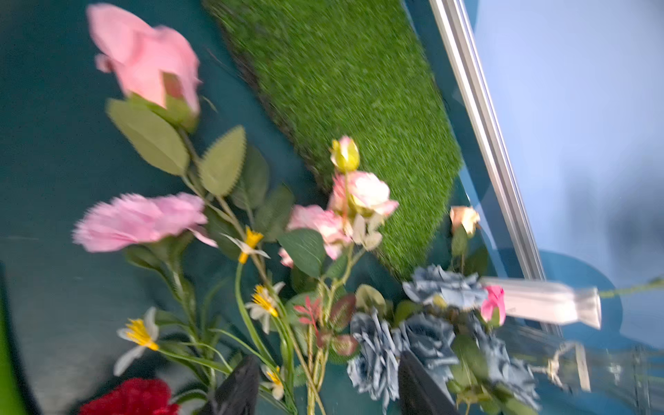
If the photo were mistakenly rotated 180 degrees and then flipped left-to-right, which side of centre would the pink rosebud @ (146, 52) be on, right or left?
Left.
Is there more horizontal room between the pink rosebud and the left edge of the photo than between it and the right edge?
No.
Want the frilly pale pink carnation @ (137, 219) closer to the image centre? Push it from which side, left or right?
Left.
